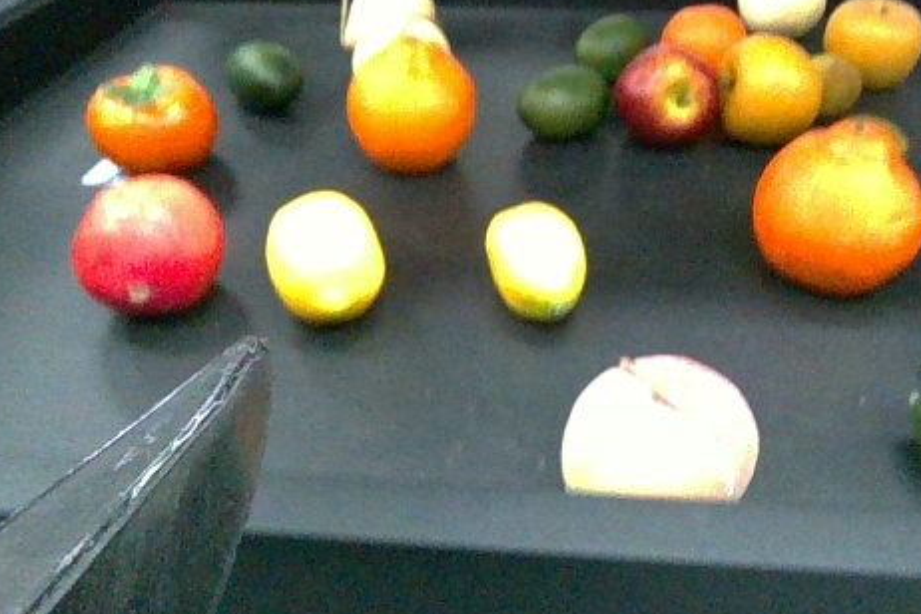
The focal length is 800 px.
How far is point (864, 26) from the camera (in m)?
0.72
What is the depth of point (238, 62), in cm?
69.2
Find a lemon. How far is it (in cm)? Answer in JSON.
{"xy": [537, 262], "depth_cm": 45.6}
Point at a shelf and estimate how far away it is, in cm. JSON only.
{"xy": [403, 401], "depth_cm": 41.4}
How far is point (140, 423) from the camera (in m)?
0.08
